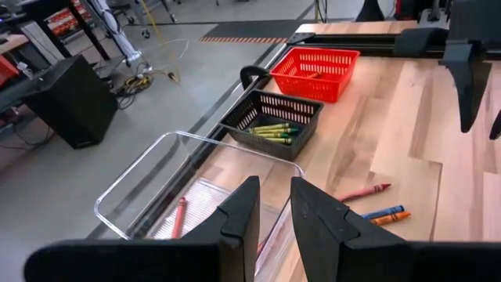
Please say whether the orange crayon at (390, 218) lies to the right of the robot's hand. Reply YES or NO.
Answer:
YES
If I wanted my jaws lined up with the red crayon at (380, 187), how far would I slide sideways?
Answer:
Should be 16.3 cm right.
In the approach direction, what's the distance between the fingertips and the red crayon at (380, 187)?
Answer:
Approx. 20.8 cm.
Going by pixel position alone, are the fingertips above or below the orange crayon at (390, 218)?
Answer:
The fingertips appear above the orange crayon at (390, 218) in the image.
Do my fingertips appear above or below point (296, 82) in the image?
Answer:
In the image, the fingertips are below point (296, 82).
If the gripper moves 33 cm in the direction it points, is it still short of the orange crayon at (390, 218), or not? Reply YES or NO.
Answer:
NO
